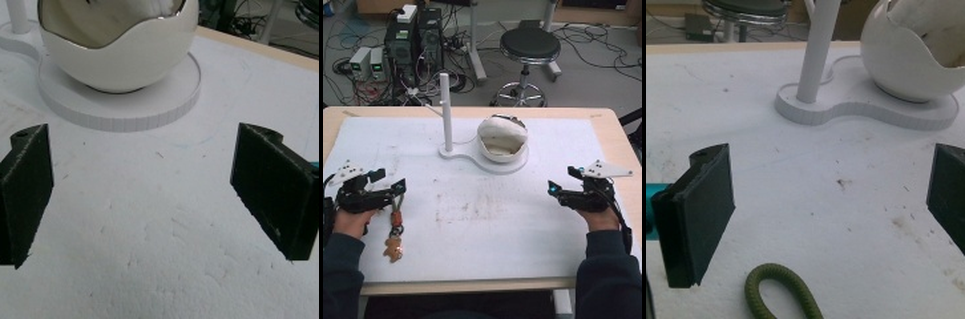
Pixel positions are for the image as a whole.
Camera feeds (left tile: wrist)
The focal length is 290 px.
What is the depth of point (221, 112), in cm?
27.3
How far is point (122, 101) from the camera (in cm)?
25.9
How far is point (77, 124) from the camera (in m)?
0.255
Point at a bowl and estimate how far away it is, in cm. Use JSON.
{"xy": [117, 46], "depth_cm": 20.3}
